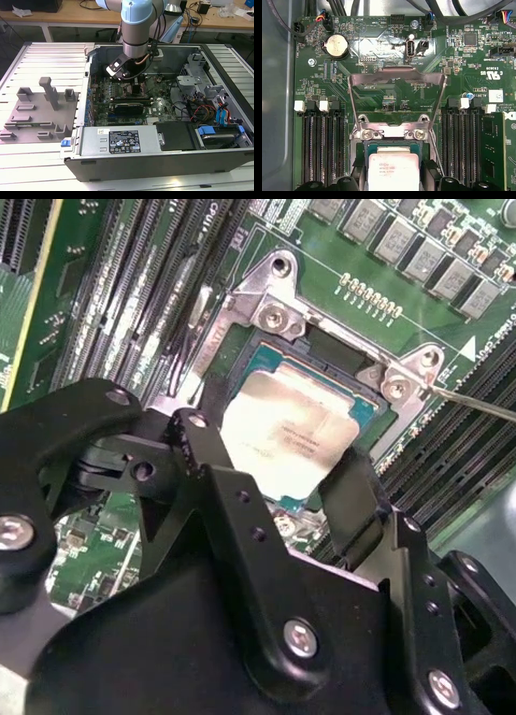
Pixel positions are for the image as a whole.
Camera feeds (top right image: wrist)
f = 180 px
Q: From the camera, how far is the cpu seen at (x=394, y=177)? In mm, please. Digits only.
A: 145
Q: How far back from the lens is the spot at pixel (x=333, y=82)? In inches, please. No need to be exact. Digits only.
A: 6
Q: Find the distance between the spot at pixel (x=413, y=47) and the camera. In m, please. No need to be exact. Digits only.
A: 0.15
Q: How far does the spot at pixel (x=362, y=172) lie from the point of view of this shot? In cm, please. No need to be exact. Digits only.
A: 13
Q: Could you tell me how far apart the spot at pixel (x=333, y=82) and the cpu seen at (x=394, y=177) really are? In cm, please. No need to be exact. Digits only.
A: 10
